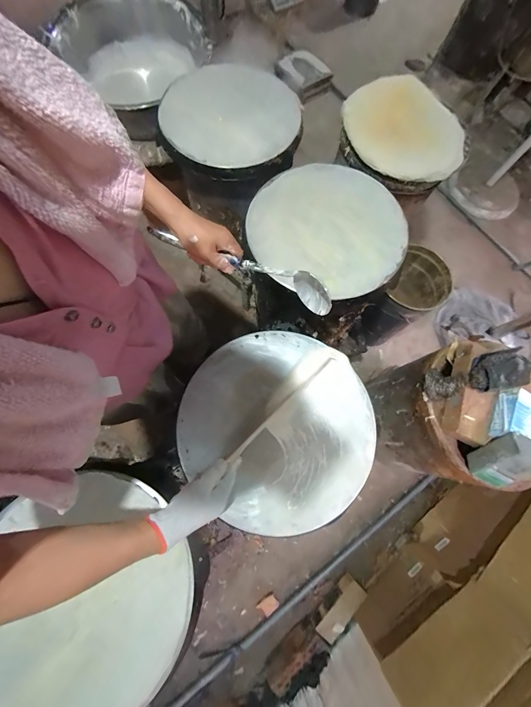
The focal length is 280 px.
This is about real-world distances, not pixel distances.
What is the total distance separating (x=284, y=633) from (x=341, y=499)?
964mm

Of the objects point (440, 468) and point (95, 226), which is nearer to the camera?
point (95, 226)

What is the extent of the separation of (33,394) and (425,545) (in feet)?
4.847

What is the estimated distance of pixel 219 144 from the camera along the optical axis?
0.729 m

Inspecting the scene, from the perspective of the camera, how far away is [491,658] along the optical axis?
2.371 feet

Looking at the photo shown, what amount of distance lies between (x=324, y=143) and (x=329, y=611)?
2.555 m

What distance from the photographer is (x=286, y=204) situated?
69.0cm

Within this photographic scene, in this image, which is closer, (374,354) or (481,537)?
(481,537)

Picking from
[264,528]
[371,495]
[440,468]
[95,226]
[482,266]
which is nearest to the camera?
[95,226]

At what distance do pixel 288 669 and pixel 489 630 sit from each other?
0.688 metres

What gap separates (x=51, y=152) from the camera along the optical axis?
0.631 feet

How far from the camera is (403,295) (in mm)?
1262

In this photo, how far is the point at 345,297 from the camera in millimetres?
624

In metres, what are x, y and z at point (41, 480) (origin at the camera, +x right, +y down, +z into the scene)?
(-0.190, 0.108, 0.234)

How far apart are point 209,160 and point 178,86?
229mm

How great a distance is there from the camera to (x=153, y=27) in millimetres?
1005

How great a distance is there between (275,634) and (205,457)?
103.1 centimetres

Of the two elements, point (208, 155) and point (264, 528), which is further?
point (208, 155)

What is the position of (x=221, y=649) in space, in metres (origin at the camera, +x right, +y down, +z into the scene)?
(-0.170, 1.141, 1.062)

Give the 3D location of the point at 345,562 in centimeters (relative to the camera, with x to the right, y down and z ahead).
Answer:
(33.4, 86.9, 114.5)

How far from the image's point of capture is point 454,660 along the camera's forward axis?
2.450 feet

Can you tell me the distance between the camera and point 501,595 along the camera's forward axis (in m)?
0.804

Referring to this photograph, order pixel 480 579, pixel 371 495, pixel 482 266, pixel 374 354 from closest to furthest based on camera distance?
pixel 480 579 < pixel 371 495 < pixel 374 354 < pixel 482 266
